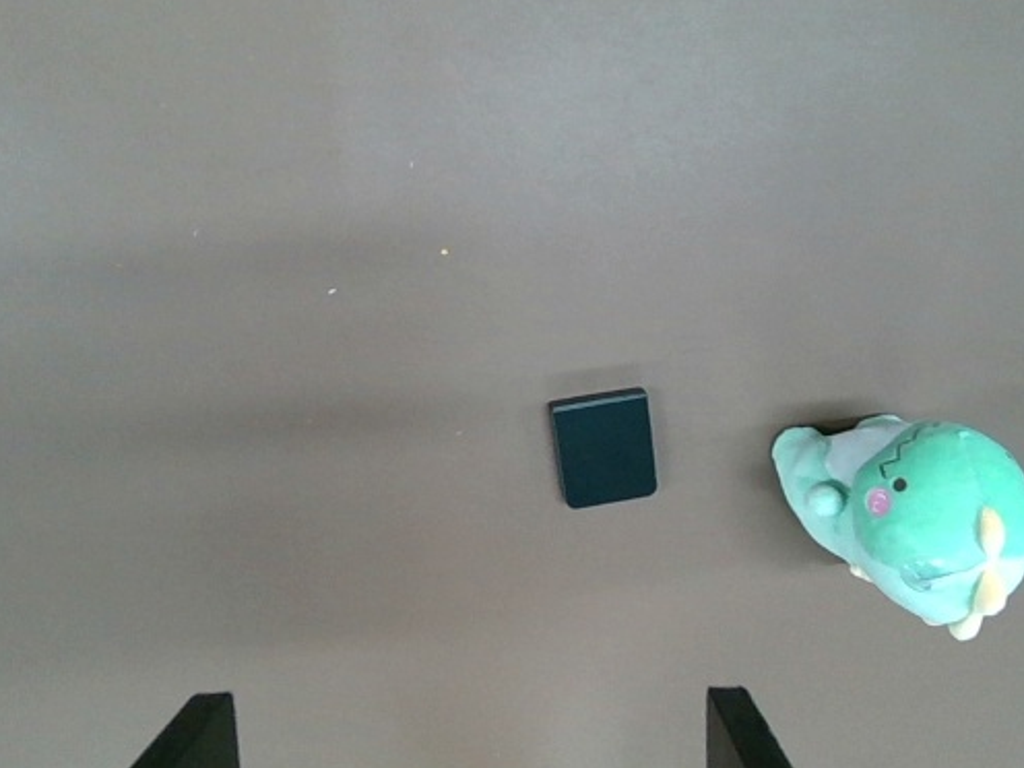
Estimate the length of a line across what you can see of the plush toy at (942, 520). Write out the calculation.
True span ≈ 18.0 cm
Endpoints: (807, 428), (1022, 574)
Span in pixels = sqrt((1022 - 807)^2 + (574 - 428)^2) = 260 px
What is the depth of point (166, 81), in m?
0.512
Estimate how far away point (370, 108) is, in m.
0.525
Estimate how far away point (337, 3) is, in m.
0.505
